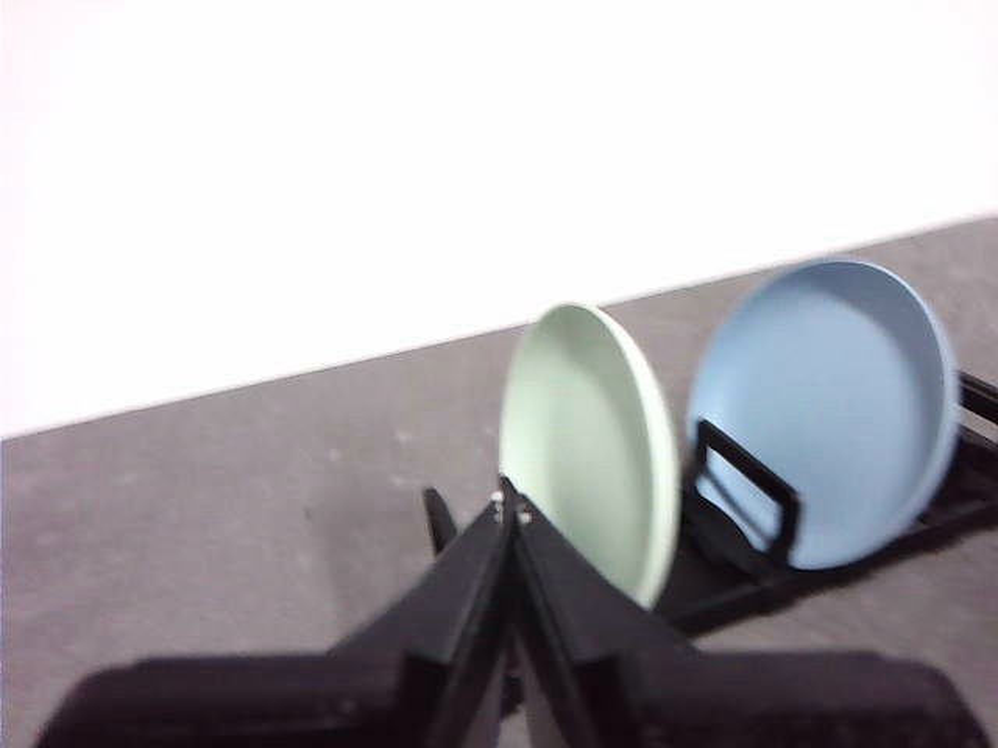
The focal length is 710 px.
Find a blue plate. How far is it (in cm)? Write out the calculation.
Position in the image: (825, 409)
Edge pixels: (750, 297), (919, 515)
Apparent size = √((919 - 750)² + (515 - 297)²) = 276 px
Physical size ≈ 18.3 cm
Depth = focal length × physical size / apparent size = 710 × 18.3 / 276 = 47.1 cm
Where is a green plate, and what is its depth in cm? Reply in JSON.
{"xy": [591, 449], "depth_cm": 43.6}
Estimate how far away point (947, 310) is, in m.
0.772
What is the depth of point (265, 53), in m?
0.680
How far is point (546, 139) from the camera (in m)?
0.799
